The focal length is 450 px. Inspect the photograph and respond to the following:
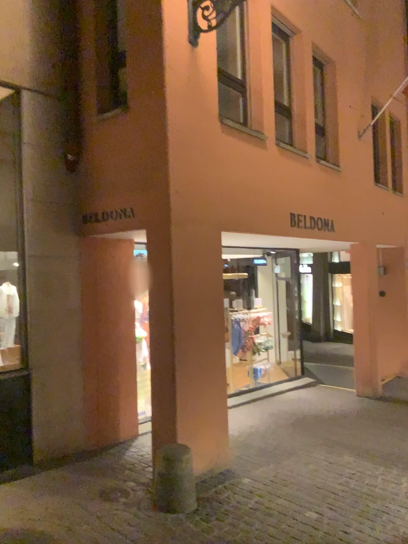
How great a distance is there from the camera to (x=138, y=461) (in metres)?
4.08

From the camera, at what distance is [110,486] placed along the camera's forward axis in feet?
11.7

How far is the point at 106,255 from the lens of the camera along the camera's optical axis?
473 cm

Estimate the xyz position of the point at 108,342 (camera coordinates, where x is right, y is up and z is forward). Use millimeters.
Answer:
(-984, -790, 4707)

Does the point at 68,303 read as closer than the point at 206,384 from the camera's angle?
No

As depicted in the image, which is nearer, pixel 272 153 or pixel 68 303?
pixel 68 303

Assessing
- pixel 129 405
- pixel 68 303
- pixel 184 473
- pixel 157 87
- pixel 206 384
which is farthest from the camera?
pixel 129 405

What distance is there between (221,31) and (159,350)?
317 cm

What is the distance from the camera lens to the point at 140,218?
12.4 feet

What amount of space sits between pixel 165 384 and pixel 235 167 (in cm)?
223

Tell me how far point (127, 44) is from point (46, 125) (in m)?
1.06

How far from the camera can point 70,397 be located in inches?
172

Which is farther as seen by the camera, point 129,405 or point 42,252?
point 129,405

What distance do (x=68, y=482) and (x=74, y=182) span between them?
263 cm

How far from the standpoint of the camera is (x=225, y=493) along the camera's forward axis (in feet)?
11.7

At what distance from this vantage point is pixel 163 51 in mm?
3777

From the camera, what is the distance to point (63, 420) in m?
4.31

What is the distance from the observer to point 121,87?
411 centimetres

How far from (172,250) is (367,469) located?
2665 mm

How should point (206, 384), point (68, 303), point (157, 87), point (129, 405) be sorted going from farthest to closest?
1. point (129, 405)
2. point (68, 303)
3. point (206, 384)
4. point (157, 87)

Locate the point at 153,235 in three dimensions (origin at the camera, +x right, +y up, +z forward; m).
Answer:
(-0.41, 0.25, 3.74)

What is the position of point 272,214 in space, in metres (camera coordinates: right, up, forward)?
(0.74, 0.55, 4.86)

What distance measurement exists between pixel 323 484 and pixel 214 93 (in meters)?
3.63
